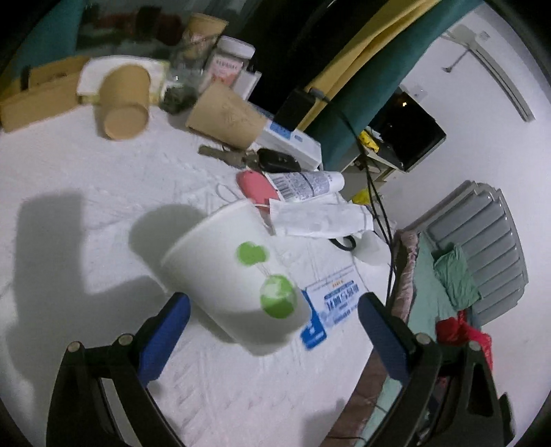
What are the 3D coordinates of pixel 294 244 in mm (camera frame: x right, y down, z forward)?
(22, 10, 225)

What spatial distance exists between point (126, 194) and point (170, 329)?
0.433 feet

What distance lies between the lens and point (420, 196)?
4.809ft

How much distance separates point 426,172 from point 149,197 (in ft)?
6.098

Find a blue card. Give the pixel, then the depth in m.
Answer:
(327, 309), 0.201 m

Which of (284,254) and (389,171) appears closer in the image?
(284,254)

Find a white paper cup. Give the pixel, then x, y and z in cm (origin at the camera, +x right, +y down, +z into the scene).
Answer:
(238,275), at (-1.7, 2.0, 10.3)

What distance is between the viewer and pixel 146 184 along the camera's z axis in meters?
0.168

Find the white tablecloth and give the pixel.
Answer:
(69, 172)

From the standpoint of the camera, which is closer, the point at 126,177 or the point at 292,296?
the point at 292,296

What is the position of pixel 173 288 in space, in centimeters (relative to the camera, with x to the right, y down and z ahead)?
(-7.3, 3.9, 13.9)

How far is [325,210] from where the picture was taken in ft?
0.854

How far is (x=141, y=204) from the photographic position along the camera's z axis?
0.513 ft

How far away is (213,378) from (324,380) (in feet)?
0.336

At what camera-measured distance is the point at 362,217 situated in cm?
28.4

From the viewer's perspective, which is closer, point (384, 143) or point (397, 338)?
point (397, 338)

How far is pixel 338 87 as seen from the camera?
0.601m

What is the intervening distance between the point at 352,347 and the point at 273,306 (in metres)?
0.145

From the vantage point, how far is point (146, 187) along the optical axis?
16.6 centimetres

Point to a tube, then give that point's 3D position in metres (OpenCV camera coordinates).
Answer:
[307,182], at (0.043, -0.067, 0.265)

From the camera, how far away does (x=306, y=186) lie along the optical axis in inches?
10.31
